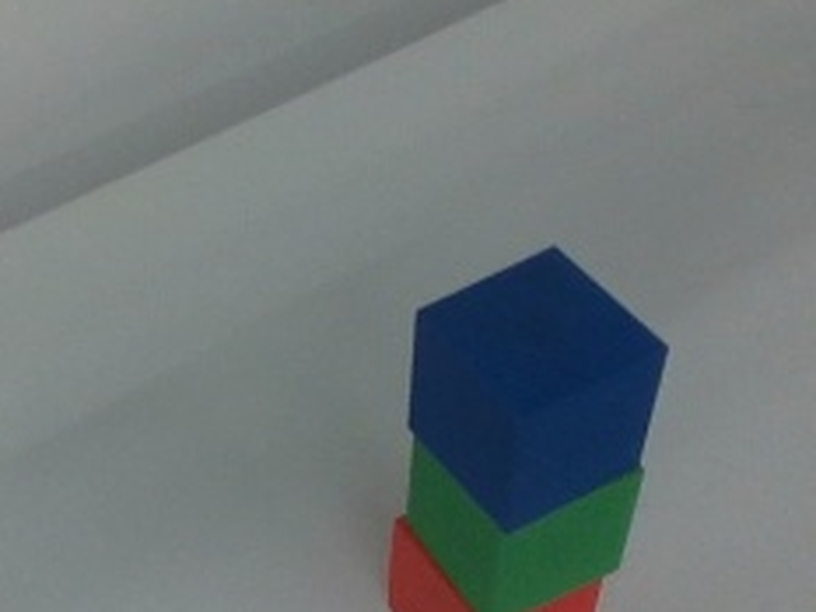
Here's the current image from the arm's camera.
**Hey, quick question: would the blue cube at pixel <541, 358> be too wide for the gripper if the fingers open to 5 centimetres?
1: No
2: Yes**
2

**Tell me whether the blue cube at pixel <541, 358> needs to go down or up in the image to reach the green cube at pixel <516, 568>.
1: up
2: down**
2

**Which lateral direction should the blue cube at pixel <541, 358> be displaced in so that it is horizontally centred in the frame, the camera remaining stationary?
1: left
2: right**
1

